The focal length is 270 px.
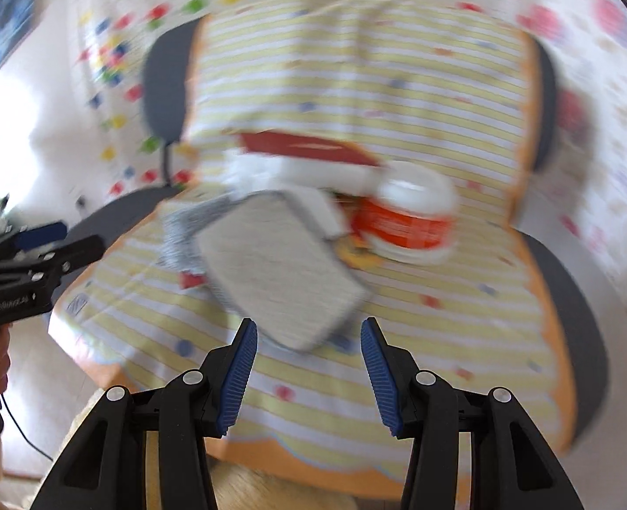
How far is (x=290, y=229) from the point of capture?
0.236 meters

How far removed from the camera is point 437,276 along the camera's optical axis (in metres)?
0.270

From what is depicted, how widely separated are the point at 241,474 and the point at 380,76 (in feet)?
1.517

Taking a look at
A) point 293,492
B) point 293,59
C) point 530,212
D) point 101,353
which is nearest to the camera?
point 293,492

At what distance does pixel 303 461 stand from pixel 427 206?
253mm

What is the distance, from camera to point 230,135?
1.322 feet

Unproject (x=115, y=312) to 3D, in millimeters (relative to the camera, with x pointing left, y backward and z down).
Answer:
(209, -226, 60)

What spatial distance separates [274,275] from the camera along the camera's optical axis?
0.224m

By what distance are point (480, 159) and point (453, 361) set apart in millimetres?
304

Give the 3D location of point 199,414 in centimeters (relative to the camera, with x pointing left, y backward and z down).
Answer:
(3.1, -6.1, 4.4)

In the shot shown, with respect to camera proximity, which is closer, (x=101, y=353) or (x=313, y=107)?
(x=101, y=353)

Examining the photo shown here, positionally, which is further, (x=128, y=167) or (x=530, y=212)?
(x=128, y=167)

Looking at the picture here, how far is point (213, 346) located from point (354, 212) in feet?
0.652

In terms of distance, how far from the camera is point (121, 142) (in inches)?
23.78

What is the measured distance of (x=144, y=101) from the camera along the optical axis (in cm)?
42.4

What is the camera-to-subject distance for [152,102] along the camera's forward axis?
421 millimetres

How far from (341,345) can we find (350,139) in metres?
0.296

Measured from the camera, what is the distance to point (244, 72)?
34.7cm

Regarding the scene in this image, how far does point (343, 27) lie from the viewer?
11.28 inches

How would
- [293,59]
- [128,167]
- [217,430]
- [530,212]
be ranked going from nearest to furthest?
[217,430], [293,59], [530,212], [128,167]

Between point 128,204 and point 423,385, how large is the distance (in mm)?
541

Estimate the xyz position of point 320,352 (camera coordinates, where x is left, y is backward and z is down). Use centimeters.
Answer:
(-0.6, -19.9, 7.4)

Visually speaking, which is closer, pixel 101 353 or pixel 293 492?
pixel 293 492
